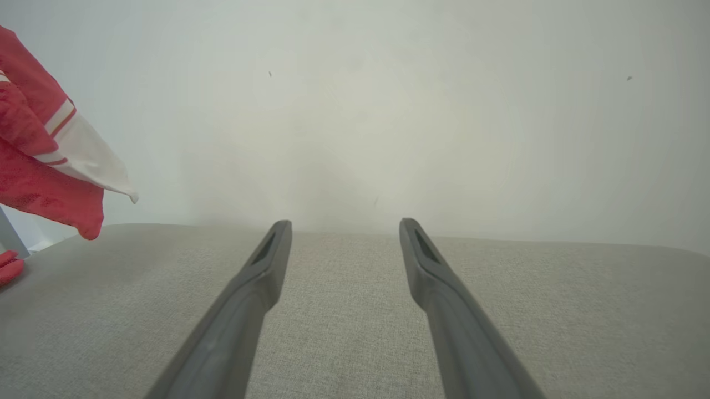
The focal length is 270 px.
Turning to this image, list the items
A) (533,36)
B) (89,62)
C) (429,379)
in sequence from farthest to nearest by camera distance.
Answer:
(89,62)
(533,36)
(429,379)

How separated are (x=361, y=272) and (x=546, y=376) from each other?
0.188 metres

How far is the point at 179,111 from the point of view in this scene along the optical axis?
1.839 feet

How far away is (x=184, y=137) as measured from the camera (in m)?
0.583

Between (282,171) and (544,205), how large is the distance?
1.622 feet

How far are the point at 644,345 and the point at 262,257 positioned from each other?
293 millimetres

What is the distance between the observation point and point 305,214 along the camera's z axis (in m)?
0.592

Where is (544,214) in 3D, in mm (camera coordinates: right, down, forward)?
(332, -13, 471)

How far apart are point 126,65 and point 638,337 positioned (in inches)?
35.10

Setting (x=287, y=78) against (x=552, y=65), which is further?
(x=287, y=78)

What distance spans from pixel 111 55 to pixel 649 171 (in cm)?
102.4

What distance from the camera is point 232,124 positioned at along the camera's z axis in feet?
1.788

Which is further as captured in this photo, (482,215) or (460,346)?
(482,215)

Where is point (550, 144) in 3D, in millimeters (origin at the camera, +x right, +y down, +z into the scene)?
(311, -124, 426)

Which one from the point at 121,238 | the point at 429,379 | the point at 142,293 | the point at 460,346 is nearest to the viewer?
the point at 460,346

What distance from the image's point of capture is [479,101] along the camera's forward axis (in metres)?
0.426

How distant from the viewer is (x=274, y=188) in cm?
58.3

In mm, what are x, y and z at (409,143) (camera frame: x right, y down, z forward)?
(95, -139, 479)

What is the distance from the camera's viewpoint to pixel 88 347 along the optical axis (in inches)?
9.30

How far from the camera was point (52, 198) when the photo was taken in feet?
0.816

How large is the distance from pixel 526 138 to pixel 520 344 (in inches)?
13.78

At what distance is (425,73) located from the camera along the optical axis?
42.8cm

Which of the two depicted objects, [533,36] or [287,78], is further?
[287,78]
